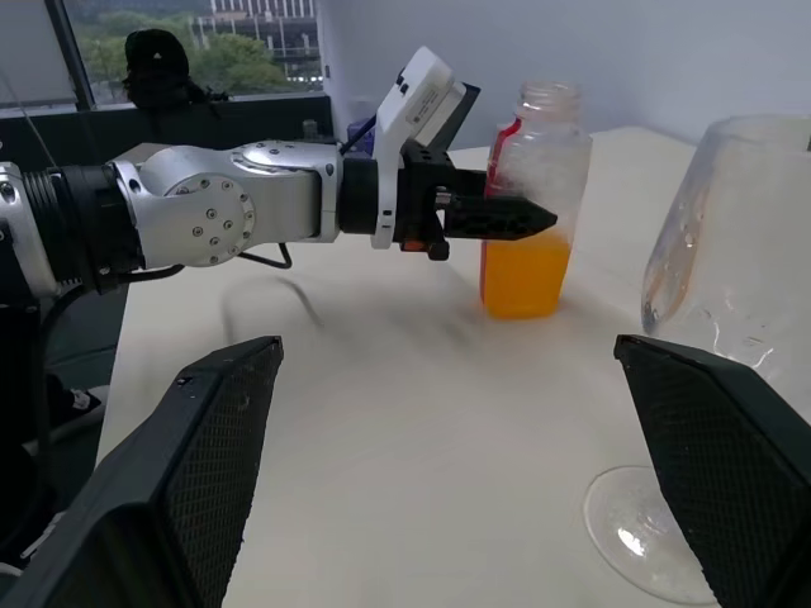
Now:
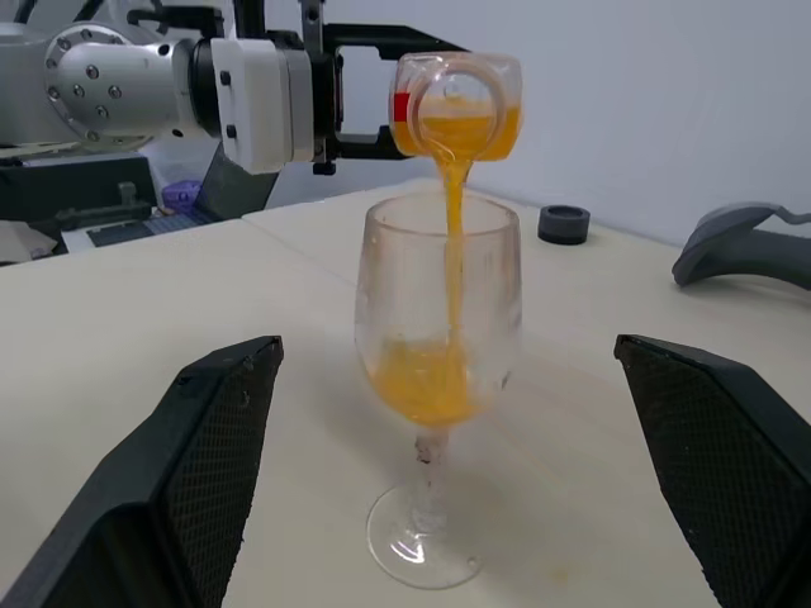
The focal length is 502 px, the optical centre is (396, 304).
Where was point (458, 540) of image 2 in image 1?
[669, 532]
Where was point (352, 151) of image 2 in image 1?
moved
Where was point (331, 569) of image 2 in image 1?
[521, 527]
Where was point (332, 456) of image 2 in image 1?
[522, 410]
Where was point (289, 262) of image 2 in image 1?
hidden
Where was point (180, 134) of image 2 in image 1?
moved
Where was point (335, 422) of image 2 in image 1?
[525, 374]
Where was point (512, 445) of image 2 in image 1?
hidden
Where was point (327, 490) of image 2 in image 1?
[516, 444]
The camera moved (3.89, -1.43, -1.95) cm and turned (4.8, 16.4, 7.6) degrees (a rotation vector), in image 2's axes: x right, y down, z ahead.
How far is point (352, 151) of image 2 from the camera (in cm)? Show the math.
Same point in image 1: it moved, so can't triangulate
Estimated depth: about 25.7 cm
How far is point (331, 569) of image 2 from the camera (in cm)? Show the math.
Same point in image 1: (521, 527)
Lens distortion: small
With the camera's turn undone = (521, 527) rotated by (-4.8, -16.4, -7.6) degrees = (408, 560)
Disparity in x = 408 - 331 = 77 px
Pixels from centre = 408 - 396 = 12 px
Depth = (focal length * move right - pixels from centre * move ahead) / disparity = (502 * 3.89 - 12 * (-1.95)) / 77 = (1952.78 - (-23.4)) / 77 = 1976.18 / 77 = 25.7 cm
